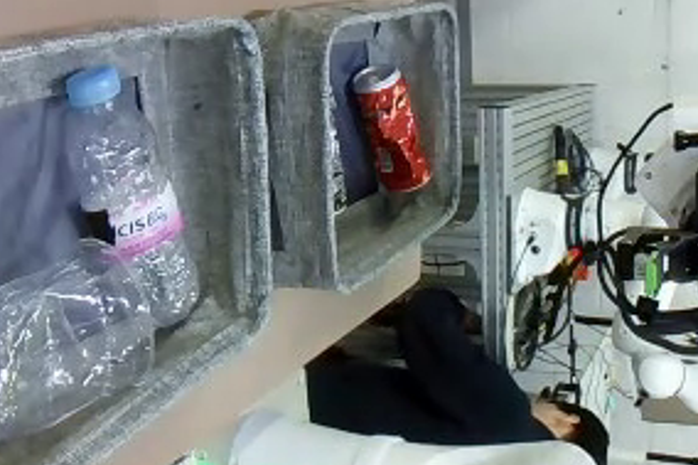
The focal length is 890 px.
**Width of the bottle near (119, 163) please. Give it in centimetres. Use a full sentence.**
In reality, the bottle near (119, 163) is 5.6 centimetres wide.

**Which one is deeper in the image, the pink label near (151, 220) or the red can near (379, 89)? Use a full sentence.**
Looking at the red can near (379, 89) and the pink label near (151, 220), the one further back is the red can.

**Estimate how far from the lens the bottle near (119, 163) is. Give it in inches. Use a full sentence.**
The distance between the lens and the bottle near (119, 163) is 19.8 inches.

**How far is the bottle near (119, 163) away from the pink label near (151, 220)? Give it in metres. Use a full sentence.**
The direct distance between the bottle near (119, 163) and the pink label near (151, 220) works out to 0.040 metres.

